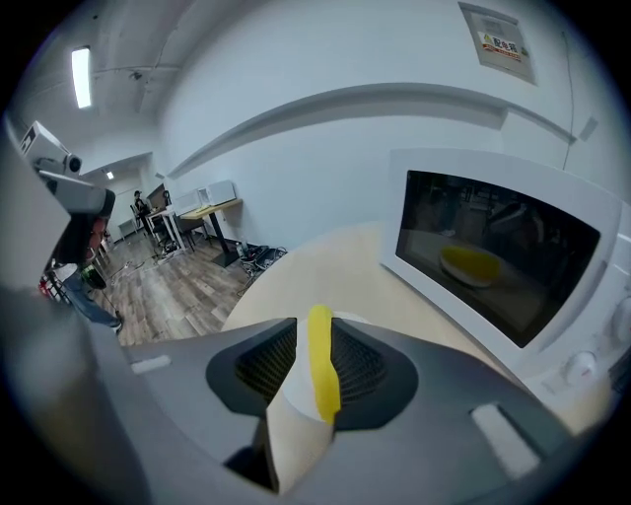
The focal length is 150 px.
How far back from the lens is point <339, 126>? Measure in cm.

Around 89 cm.

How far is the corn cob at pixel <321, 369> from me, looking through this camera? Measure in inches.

Roughly 5 in from the viewpoint.

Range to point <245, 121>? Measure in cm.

Maybe 101 cm.

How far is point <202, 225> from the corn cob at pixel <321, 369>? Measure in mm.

Somewhere around 2836 mm.

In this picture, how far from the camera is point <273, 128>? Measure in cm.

It's about 109 cm away.

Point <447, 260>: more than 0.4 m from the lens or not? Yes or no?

No

